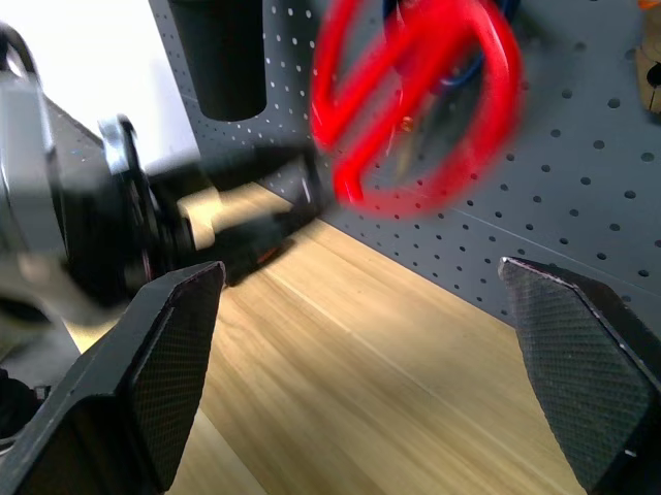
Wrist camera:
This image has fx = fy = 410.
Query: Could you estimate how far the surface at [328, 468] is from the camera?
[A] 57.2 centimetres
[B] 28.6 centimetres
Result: B
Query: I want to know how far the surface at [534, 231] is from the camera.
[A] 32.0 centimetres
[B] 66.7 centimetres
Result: A
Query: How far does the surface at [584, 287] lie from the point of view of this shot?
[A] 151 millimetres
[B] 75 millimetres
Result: B
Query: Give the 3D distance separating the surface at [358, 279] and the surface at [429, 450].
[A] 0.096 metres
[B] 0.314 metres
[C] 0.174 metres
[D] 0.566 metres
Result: C
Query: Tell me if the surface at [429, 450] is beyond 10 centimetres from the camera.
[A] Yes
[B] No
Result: A
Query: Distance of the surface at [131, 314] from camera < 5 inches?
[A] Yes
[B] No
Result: A
